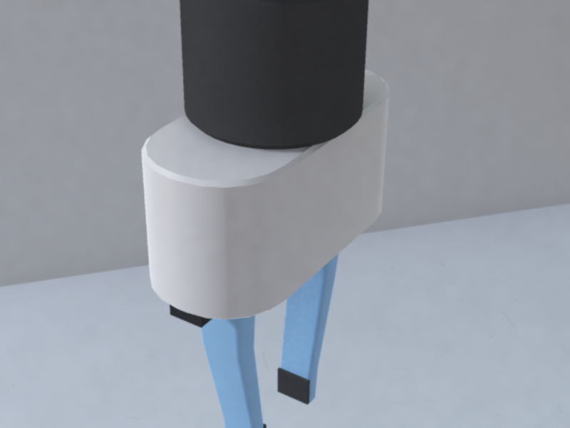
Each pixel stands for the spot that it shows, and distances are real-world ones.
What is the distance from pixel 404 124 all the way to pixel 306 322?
1.750 feet

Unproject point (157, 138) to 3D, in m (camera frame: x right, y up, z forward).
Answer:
(-0.049, 0.029, 0.382)

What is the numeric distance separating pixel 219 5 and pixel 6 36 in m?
0.534

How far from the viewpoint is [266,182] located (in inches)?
14.08

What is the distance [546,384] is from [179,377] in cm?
29.7

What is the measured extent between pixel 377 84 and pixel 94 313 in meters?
0.538

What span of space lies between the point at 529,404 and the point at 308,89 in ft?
1.656

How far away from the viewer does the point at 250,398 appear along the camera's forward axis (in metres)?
0.437

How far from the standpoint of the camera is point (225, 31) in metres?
0.353

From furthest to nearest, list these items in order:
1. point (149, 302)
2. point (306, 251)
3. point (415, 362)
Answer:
point (149, 302), point (415, 362), point (306, 251)

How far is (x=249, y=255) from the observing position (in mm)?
369

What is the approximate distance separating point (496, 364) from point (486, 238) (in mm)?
210

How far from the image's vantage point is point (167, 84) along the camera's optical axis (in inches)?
35.22

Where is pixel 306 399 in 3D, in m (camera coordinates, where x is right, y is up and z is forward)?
(0.010, -0.091, 0.492)

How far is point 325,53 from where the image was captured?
35.8 cm

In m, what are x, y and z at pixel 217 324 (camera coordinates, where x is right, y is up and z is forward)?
(-0.028, -0.045, 0.413)

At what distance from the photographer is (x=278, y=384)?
0.498 m

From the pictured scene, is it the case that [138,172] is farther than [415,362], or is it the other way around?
[138,172]

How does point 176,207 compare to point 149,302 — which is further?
point 149,302

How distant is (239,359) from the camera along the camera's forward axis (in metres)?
0.418

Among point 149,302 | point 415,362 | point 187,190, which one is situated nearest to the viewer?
point 187,190

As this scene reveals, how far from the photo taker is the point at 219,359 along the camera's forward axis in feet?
1.400
